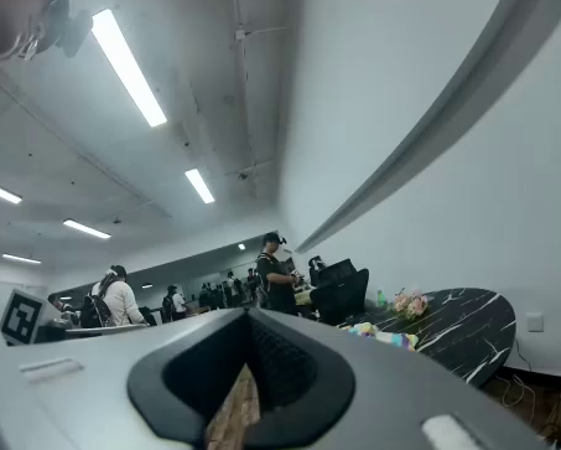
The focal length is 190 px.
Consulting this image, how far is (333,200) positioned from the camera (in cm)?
190.4

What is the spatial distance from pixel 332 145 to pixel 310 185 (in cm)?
81.0

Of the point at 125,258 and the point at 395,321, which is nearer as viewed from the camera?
the point at 395,321

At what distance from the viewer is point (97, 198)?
2.625m

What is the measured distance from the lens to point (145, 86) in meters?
1.126

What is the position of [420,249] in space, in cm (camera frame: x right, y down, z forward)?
(98.1, 17.6, 117.9)

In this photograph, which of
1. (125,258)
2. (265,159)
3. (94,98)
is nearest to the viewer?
(94,98)

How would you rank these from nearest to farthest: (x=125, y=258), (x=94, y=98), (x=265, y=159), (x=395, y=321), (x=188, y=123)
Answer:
(x=395, y=321), (x=94, y=98), (x=188, y=123), (x=265, y=159), (x=125, y=258)

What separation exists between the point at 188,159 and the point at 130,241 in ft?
10.004

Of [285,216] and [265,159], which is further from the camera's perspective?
[285,216]

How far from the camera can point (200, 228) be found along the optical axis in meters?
4.419

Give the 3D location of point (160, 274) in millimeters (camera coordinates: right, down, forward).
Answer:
(-3388, 1465, 4573)

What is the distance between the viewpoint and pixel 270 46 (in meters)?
1.448

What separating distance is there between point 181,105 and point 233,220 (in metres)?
3.031

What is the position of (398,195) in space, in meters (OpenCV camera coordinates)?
(0.847, -0.204, 1.249)

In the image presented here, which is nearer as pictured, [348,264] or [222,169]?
[348,264]

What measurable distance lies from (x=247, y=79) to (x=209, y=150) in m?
1.496

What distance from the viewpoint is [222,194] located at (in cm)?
414.1

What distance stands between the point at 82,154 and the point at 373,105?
3.507 metres

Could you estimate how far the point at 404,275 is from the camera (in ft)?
4.607

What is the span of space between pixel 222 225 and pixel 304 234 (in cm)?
224.0

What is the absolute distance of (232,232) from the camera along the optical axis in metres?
4.538

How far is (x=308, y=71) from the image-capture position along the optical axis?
1369mm
